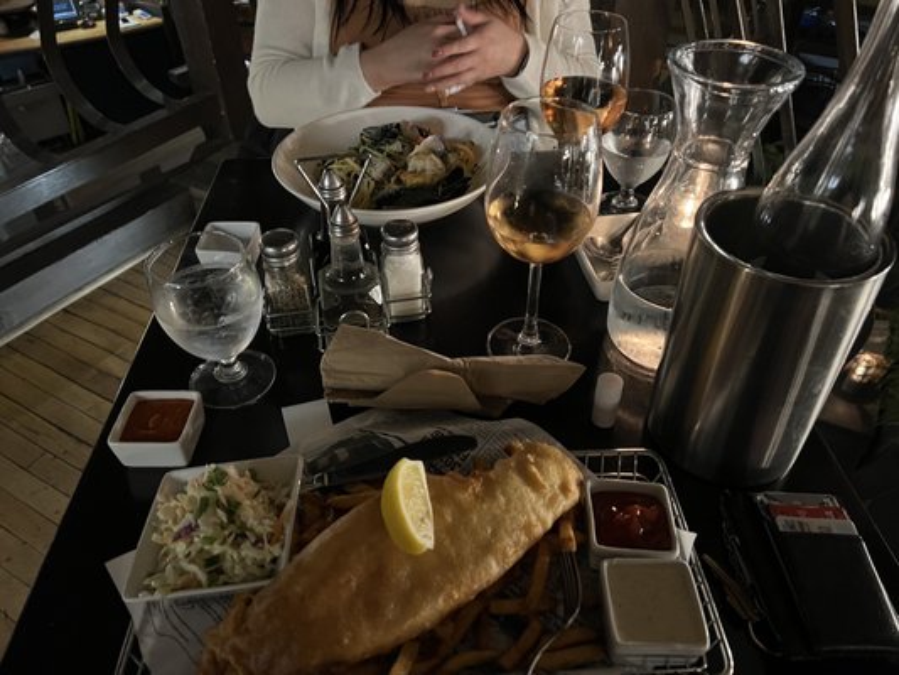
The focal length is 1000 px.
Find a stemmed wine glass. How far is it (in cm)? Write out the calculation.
Location: (542, 203)
Opposite edges: (525, 351), (552, 98)
Size in the image = √((552 − 525)² + (351 − 98)²) = 254 px
True size ≈ 19.3 cm
Depth = focal length × true size / size in the image = 1000 × 19.3 / 254 = 76.0 cm
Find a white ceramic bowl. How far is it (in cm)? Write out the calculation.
Location: (349, 135)
Opposite edges: (272, 156), (486, 154)
Size in the image = √((486 − 272)² + (156 − 154)²) = 214 px
True size ≈ 22.3 cm
Depth = focal length × true size / size in the image = 1000 × 22.3 / 214 = 104.2 cm
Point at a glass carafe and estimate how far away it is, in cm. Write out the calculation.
Location: (692, 176)
Opposite edges: (621, 351), (749, 44)
Size in the image = √((749 − 621)² + (351 − 44)²) = 333 px
True size ≈ 25.4 cm
Depth = focal length × true size / size in the image = 1000 × 25.4 / 333 = 76.3 cm
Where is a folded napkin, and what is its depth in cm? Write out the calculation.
Location: (436, 377)
Opposite edges: (321, 367), (570, 383)
Size in the image = √((570 − 321)² + (383 − 367)²) = 250 px
True size ≈ 18.5 cm
Depth = focal length × true size / size in the image = 1000 × 18.5 / 250 = 74.0 cm
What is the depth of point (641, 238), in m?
0.77
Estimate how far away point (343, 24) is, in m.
1.18
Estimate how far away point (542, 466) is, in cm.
67.2
